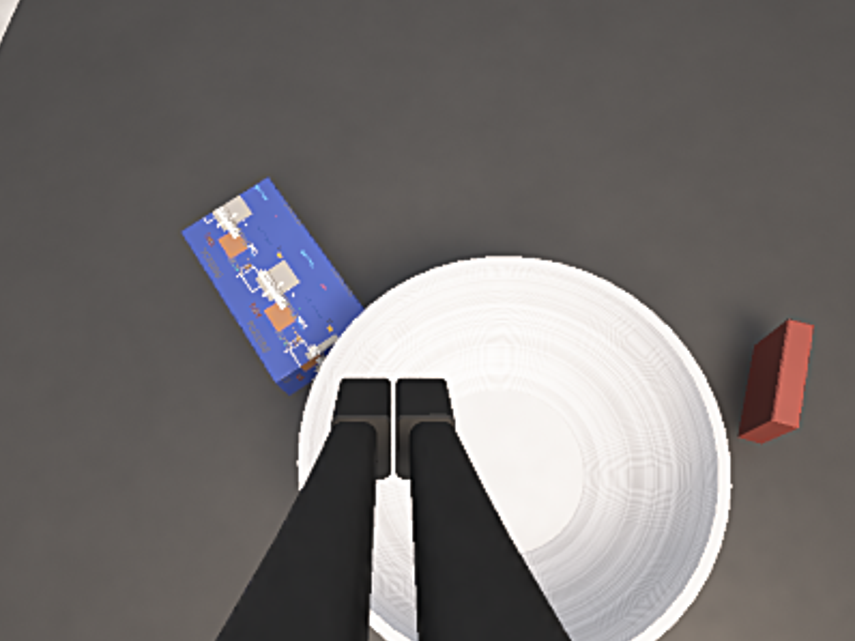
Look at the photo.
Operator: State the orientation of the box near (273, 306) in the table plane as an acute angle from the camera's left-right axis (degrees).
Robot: 55
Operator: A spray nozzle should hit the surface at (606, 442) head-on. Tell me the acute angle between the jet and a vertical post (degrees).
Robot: 44
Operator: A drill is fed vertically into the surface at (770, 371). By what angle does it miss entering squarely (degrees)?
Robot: 89
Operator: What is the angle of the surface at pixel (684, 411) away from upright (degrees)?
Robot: 22
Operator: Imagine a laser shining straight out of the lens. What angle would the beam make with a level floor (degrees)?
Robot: 68
